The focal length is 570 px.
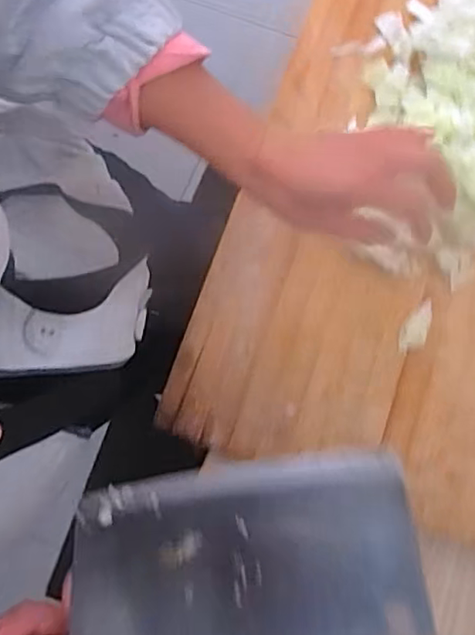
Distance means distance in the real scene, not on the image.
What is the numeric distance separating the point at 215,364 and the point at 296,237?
0.12 m

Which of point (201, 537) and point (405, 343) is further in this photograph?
point (405, 343)

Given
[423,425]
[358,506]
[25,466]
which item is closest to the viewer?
[358,506]

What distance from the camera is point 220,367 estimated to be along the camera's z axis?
47.1 centimetres

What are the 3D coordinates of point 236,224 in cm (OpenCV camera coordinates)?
(0.1, -7.8, 46.4)

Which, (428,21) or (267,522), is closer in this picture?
(267,522)

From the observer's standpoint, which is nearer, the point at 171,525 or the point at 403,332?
the point at 171,525

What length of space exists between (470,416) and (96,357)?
0.28m

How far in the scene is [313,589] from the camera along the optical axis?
28.8cm

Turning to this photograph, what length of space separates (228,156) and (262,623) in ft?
0.78

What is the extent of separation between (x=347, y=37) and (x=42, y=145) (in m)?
0.28

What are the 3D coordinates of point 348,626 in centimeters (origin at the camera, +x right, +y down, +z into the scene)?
(5.2, 13.4, 28.0)

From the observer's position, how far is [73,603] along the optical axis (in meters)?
0.31

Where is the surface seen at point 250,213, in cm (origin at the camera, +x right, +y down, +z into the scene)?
(1.2, -8.7, 46.1)

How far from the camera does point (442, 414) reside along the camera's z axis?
1.436 ft

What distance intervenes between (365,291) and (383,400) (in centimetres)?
8.3

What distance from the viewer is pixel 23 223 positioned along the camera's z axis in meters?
0.36

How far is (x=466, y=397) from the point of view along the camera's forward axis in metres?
0.44

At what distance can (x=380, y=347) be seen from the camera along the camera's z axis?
443mm

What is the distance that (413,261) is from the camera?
436 millimetres

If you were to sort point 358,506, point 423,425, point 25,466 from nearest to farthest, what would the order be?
point 358,506, point 25,466, point 423,425

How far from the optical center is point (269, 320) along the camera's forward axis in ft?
1.52

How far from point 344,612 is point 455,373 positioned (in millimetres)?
217
